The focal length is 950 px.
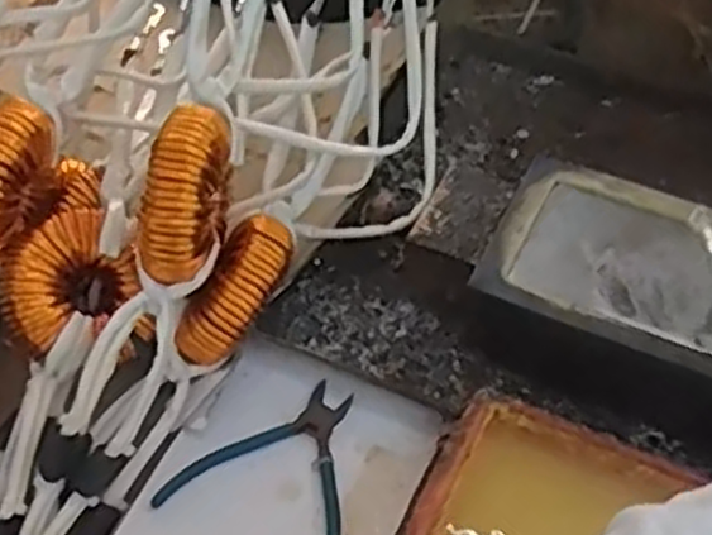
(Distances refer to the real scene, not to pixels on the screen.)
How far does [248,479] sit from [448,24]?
0.505m

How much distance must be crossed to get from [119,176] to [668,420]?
16.39 inches

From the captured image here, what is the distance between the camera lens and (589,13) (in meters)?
0.978

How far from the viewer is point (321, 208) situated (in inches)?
28.19

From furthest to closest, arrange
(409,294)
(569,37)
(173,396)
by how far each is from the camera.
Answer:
(569,37) > (409,294) > (173,396)

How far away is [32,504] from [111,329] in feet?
0.392

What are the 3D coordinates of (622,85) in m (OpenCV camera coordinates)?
(0.246, -0.167, 0.896)

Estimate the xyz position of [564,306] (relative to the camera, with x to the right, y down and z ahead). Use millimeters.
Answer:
(134, 26, 613)

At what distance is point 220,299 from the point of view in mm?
625

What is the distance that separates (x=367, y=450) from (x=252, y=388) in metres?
0.091

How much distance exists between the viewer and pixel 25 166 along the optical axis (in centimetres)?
62.5

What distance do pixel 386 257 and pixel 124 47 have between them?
0.855 feet

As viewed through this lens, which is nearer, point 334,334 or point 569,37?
point 334,334

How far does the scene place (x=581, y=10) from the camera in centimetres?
97.9

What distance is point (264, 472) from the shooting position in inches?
24.46

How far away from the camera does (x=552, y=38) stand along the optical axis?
0.946m

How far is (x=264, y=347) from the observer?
2.222ft

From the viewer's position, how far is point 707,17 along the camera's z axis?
974 millimetres

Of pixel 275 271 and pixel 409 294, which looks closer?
pixel 275 271

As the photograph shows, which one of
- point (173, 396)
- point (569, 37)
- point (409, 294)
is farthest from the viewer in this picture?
point (569, 37)

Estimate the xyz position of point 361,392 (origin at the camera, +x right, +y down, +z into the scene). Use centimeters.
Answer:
(0.3, 8.8, 66.6)

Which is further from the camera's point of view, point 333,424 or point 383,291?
point 383,291

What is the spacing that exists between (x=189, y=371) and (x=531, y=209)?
0.866 ft
